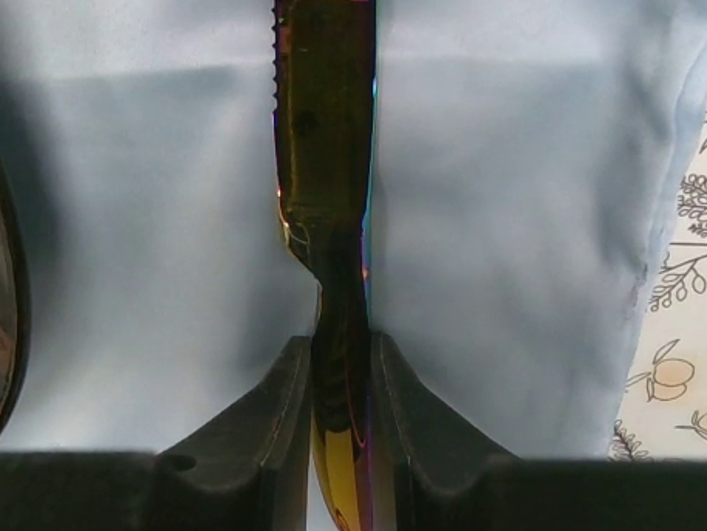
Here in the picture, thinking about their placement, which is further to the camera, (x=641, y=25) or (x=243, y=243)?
(x=243, y=243)

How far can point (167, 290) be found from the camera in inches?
5.75

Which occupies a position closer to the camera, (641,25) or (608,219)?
(641,25)

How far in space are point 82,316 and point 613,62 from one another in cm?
13.3

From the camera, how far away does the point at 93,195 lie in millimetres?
135

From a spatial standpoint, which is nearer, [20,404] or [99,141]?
[99,141]

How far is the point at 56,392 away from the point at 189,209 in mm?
76

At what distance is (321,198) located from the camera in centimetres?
12.1

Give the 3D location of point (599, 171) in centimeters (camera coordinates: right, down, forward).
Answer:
(4.8, -1.9, 12.0)

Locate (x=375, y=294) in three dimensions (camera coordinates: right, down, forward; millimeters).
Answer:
(5, 7, 141)

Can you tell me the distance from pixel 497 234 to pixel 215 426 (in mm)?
72

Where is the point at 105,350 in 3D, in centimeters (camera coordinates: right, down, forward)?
(-6.5, 2.2, 15.8)

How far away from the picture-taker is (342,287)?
5.16 inches

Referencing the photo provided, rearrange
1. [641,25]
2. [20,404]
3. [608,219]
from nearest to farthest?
[641,25] < [608,219] < [20,404]

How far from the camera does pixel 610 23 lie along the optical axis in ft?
0.34

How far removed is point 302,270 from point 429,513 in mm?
98

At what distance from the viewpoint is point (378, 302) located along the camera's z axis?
142 millimetres

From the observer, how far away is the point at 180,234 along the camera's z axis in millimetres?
138

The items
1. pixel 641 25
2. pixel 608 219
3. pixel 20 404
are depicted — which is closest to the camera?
pixel 641 25

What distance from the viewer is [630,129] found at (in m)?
0.12

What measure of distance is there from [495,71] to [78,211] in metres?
0.10

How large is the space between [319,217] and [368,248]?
1.5 cm

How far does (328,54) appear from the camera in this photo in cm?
10.8
